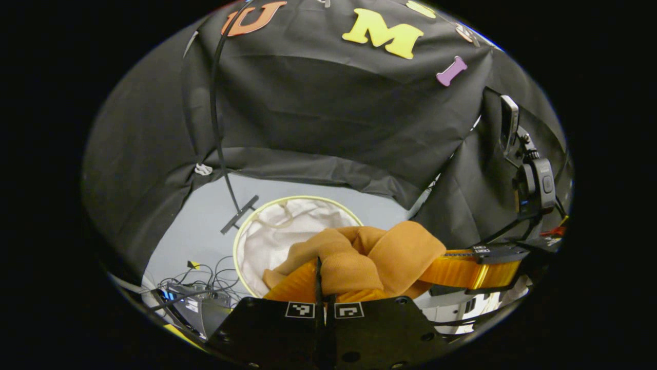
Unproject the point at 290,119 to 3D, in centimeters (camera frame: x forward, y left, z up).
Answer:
(69.7, 19.3, 36.1)

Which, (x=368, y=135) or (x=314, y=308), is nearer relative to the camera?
(x=314, y=308)

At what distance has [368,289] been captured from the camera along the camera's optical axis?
0.090m

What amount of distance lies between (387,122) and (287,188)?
75.4 centimetres

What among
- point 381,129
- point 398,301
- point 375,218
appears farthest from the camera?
point 375,218

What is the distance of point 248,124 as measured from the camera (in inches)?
27.33

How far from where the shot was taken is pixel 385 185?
3.611 feet

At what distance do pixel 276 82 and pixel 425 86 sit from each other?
657 mm

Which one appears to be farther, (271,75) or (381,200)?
(381,200)

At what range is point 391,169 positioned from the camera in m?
0.973

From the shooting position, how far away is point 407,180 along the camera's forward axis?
100.2cm

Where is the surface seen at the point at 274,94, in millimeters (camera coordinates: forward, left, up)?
(572, 247, 454)

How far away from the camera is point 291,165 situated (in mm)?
976

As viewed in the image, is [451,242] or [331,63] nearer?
[331,63]

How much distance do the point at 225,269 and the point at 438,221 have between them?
127.3 centimetres

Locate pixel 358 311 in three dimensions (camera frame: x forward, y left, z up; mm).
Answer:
(61, -13, -70)

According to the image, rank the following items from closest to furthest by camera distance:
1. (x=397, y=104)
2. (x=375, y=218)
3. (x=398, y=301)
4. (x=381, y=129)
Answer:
1. (x=398, y=301)
2. (x=397, y=104)
3. (x=381, y=129)
4. (x=375, y=218)

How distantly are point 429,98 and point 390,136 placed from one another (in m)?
0.327

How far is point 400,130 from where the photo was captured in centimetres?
75.8

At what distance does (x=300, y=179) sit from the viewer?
1.063 metres

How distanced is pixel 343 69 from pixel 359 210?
36.62 inches

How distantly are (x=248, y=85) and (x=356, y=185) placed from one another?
931mm

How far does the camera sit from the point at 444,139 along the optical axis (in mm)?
721
